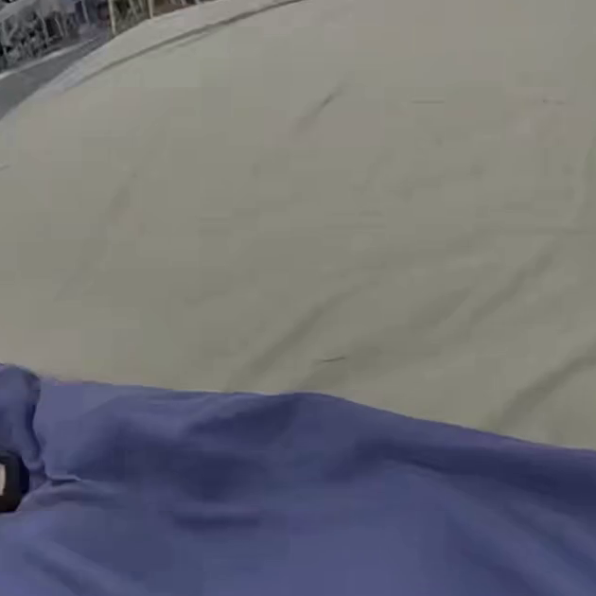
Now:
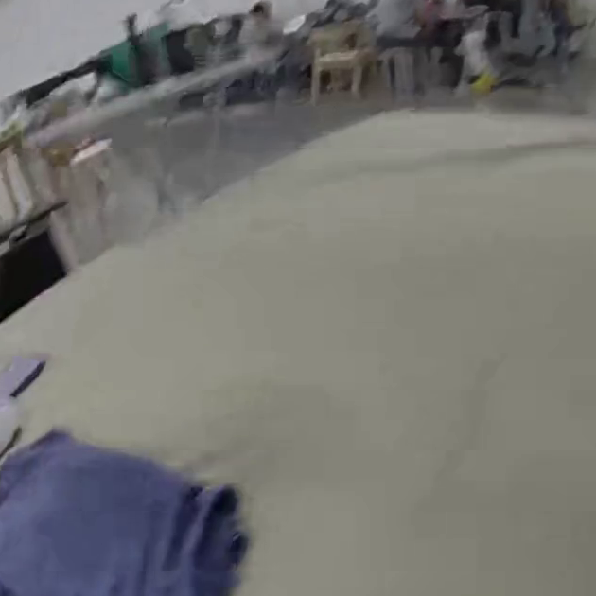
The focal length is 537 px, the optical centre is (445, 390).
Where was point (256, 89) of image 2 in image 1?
[59, 32]
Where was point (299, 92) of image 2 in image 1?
[100, 25]
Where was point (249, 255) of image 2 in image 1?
[3, 164]
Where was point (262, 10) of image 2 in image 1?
out of view
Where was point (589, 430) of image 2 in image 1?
[197, 186]
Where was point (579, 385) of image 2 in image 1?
[201, 161]
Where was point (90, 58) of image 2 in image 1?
out of view
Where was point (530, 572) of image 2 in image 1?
[126, 282]
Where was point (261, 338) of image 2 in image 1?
[0, 213]
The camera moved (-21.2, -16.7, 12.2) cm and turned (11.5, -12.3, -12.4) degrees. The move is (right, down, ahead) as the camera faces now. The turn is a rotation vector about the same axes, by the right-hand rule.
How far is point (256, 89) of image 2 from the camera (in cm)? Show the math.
Same point in image 1: (59, 32)
Lens distortion: too large to triangulate
Depth ≈ 556.7 cm
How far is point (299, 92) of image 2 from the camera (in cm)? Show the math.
Same point in image 1: (100, 25)
Lens distortion: too large to triangulate
Depth ≈ 534.8 cm
